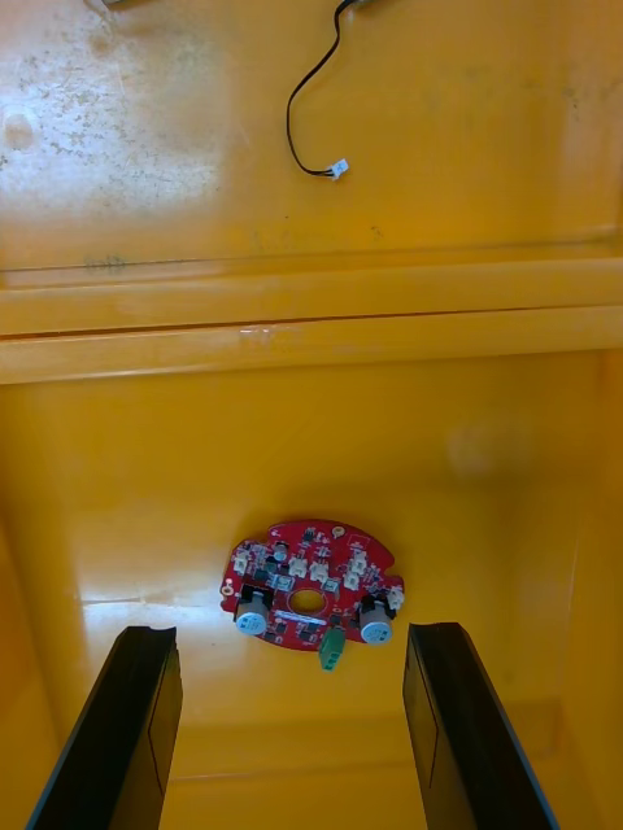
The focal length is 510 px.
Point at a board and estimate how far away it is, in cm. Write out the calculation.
Location: (309, 599)
Edges: (221, 585), (403, 585)
Size in the image = 403 - 221 = 182 px
Physical size ≈ 9.3 cm
Distance from the camera = focal length × physical size / size in the image = 510 × 9.3 / 182 = 26.1 cm
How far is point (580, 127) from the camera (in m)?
0.21
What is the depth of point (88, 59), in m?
0.20
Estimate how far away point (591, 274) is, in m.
0.17
